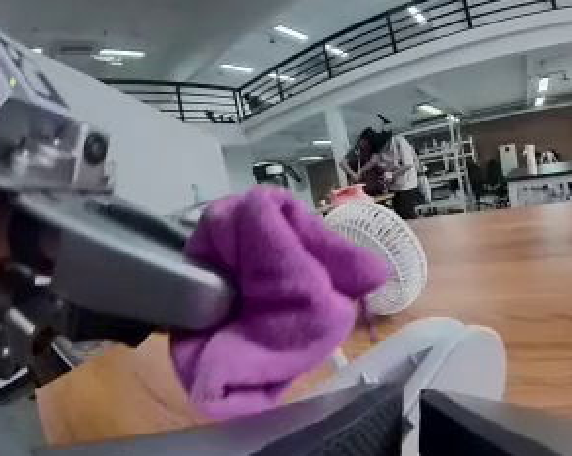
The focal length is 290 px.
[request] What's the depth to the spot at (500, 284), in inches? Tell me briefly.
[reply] The spot at (500, 284) appears at a camera distance of 12.3 inches.
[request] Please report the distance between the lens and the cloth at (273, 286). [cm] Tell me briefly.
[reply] The z-distance from the camera to the cloth at (273, 286) is 11.2 centimeters.
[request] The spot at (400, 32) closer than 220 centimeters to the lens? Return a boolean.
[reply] false
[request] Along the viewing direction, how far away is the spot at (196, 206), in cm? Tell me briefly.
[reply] The spot at (196, 206) sits 276.2 centimeters from the camera.
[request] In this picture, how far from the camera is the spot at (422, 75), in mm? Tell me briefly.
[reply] The spot at (422, 75) is at a depth of 3717 millimeters.
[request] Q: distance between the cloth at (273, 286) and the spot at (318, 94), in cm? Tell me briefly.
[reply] The Euclidean distance from the cloth at (273, 286) to the spot at (318, 94) measures 535.1 centimeters.
